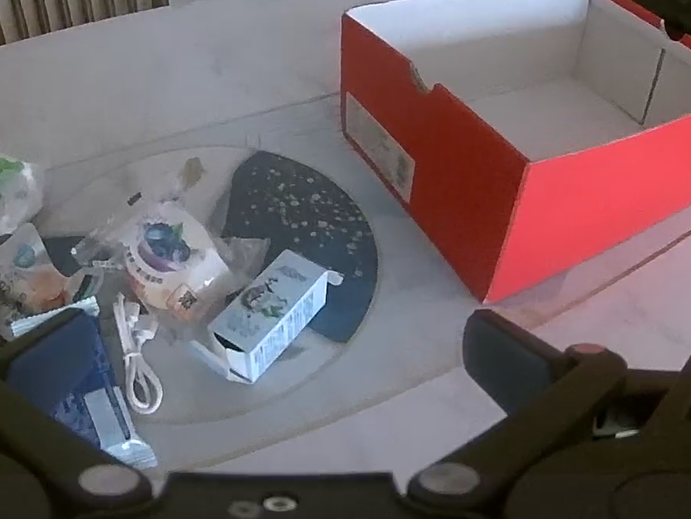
Comparing the red shoebox and the small pale-blue carton at column 274, row 309, the physically smaller object is the small pale-blue carton.
The side of the image the red shoebox must move toward to reach the small pale-blue carton at column 274, row 309 is the left.
The way the small pale-blue carton at column 274, row 309 must go, vertically in the frame, to land at the red shoebox is up.
Pushing the small pale-blue carton at column 274, row 309 to the red shoebox moves it, in depth from the camera, farther
